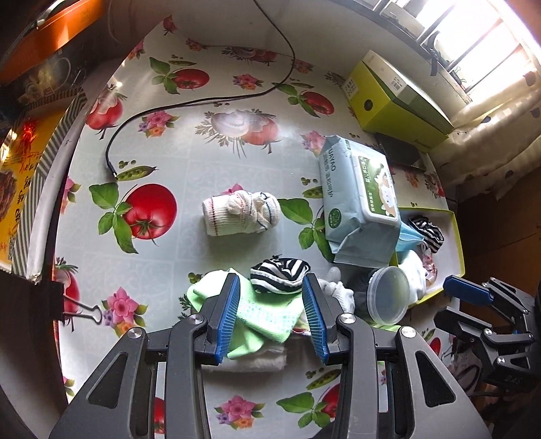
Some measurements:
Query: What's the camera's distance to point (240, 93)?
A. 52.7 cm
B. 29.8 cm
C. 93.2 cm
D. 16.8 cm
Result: B
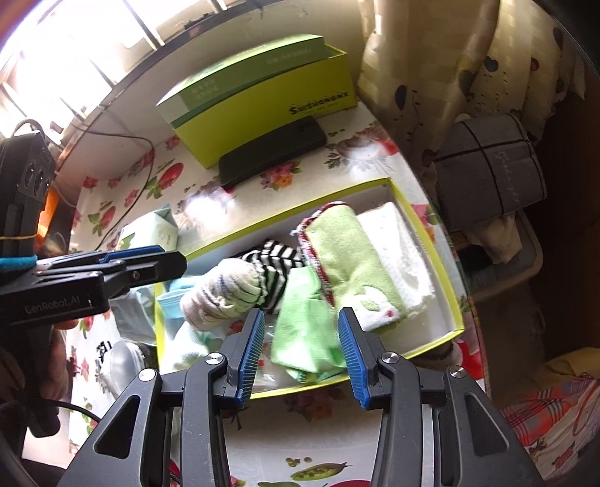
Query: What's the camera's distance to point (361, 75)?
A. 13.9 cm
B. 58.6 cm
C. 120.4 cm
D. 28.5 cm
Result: D
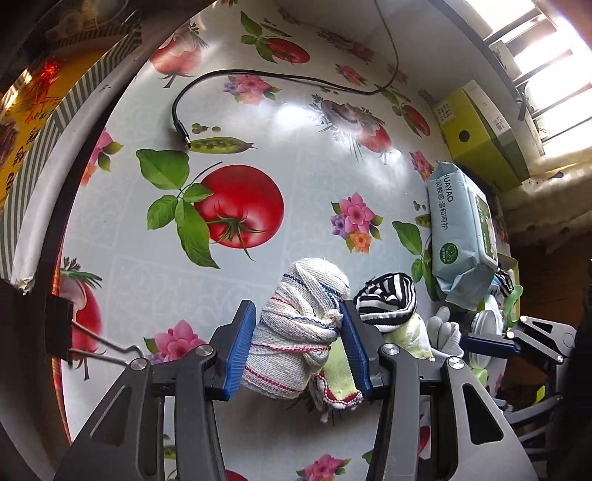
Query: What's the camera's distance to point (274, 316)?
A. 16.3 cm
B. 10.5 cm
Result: B
